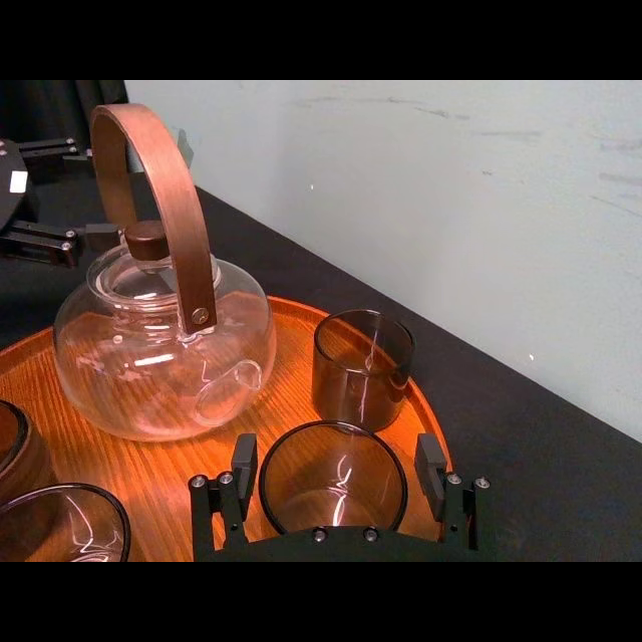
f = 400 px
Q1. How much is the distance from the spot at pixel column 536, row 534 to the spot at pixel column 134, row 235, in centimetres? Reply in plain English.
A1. Approximately 29.0 cm.

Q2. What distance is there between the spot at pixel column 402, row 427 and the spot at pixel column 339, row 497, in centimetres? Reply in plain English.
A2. Around 8.1 cm, point to point.

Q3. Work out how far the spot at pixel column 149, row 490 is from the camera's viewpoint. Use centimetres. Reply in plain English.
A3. The depth is 23.1 cm.

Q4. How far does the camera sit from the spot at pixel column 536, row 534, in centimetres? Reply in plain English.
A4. Close to 22.6 cm.

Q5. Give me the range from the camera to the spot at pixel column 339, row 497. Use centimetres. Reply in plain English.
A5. Close to 21.7 cm.

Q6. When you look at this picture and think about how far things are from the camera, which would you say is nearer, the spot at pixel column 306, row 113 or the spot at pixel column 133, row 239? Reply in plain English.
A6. That's the spot at pixel column 133, row 239.

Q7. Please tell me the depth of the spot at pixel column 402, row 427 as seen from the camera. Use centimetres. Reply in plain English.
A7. Depth: 27.8 cm.

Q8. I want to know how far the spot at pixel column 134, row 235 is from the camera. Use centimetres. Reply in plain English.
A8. Its depth is about 22.9 cm.

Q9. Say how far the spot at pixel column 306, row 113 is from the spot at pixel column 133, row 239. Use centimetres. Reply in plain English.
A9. Looks like 30.3 cm.

